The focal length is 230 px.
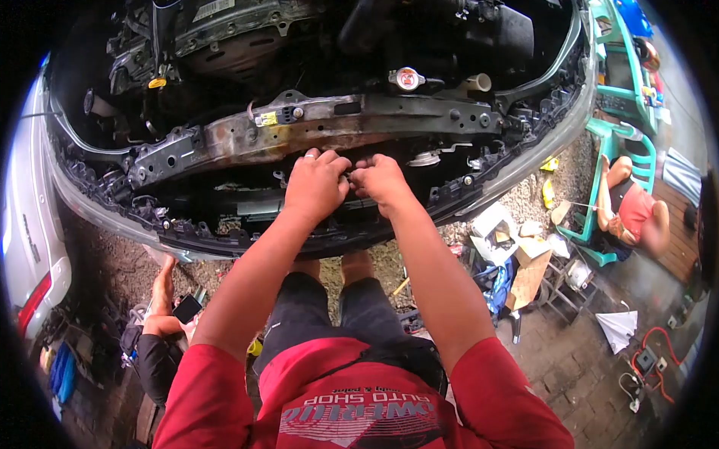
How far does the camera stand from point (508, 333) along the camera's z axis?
1.497 meters

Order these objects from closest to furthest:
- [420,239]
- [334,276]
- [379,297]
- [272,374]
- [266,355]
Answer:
[420,239], [272,374], [266,355], [379,297], [334,276]

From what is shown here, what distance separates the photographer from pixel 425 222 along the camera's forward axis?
35.1cm

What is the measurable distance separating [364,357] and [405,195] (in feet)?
0.931

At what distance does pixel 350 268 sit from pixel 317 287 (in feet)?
0.773

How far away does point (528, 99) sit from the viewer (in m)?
0.402

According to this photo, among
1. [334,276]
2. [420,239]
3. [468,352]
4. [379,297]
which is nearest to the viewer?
[468,352]

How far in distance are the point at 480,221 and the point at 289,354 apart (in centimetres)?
132.2

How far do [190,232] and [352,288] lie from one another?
0.512 meters

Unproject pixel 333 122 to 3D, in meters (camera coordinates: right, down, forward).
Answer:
(-0.045, -0.179, 0.381)

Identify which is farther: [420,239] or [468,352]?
[420,239]

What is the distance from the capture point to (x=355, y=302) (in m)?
0.691

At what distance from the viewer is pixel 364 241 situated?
18.62 inches

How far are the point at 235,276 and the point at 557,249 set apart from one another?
6.923ft

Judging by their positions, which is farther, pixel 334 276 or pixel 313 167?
pixel 334 276

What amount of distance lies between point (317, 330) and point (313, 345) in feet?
0.222

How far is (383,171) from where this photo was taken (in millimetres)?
378

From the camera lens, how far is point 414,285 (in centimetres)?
35.4

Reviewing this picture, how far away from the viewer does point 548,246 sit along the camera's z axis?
1.372 meters

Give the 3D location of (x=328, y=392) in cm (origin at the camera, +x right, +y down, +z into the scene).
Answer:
(-3.8, 20.6, 23.0)

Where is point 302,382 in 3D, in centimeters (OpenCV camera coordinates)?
(-9.3, 25.6, 30.7)

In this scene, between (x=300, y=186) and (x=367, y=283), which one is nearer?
(x=300, y=186)

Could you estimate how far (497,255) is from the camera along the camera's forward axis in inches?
55.69
